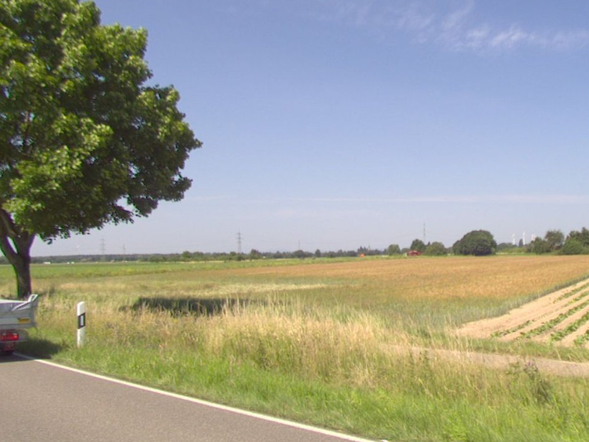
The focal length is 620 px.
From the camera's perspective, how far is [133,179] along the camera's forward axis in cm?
2221

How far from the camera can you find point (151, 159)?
2609cm

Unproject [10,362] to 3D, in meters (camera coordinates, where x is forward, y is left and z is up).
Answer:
(11.35, 4.81, -2.39)

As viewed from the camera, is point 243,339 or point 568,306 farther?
point 568,306

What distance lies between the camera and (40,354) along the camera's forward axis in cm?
1058

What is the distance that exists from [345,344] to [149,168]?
1456 centimetres

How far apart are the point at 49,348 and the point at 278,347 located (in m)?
3.51

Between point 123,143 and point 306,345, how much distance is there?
15.8 metres

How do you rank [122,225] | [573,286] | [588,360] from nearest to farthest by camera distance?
[588,360] → [122,225] → [573,286]

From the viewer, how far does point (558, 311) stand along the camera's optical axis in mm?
26080

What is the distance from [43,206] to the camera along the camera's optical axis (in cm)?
1869

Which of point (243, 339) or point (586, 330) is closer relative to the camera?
point (243, 339)

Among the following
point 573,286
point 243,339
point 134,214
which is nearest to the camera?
point 243,339

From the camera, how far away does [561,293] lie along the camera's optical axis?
3715 centimetres

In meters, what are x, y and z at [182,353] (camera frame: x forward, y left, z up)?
(11.53, 1.99, -2.33)

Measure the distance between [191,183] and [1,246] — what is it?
6773 mm

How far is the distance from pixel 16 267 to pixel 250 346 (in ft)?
55.3

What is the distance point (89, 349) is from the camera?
11.9m

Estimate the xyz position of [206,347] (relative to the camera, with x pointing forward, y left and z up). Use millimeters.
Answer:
(11386, 1547, -2203)

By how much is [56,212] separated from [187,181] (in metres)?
5.66

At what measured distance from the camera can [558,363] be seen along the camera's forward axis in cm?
1212

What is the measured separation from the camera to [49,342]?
405 inches

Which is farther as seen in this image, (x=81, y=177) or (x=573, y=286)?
(x=573, y=286)
